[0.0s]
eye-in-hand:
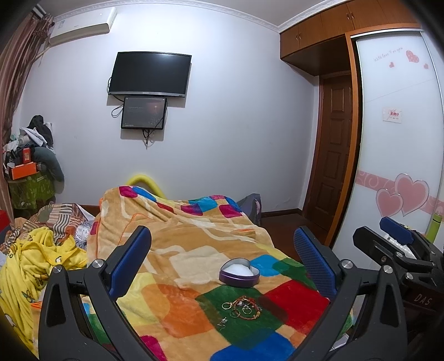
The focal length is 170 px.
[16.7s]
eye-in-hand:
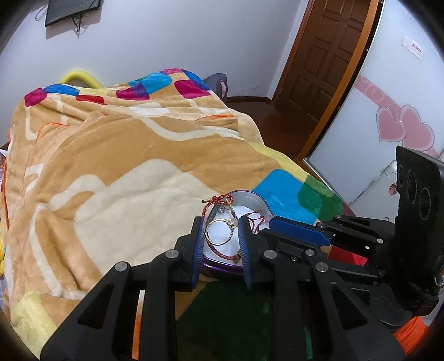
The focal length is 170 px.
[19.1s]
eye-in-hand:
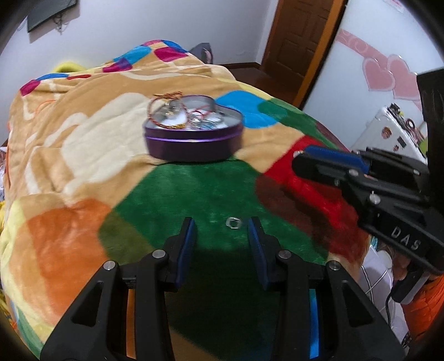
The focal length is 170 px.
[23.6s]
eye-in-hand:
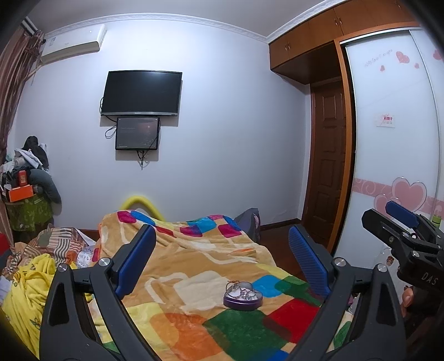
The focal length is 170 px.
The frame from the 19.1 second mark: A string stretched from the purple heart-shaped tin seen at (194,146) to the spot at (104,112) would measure 17.8cm.
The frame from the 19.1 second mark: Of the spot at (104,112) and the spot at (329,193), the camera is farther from the spot at (104,112).
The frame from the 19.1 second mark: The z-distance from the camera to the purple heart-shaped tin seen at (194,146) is 14.7cm.
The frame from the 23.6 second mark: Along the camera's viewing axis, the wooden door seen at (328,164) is 179.4cm out.
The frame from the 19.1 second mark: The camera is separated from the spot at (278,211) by 14.2cm.
